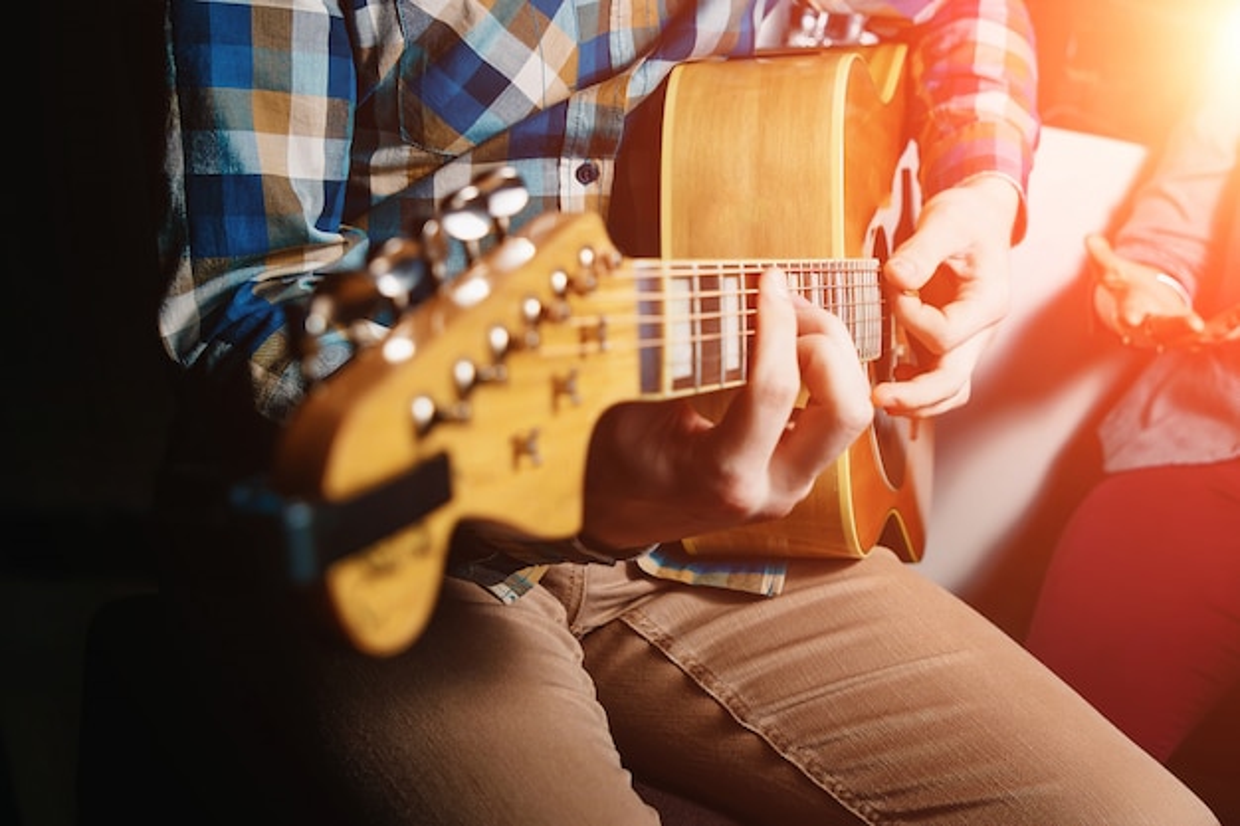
Would the acoustic guitar make it through a 80 cm-wide passage?
yes
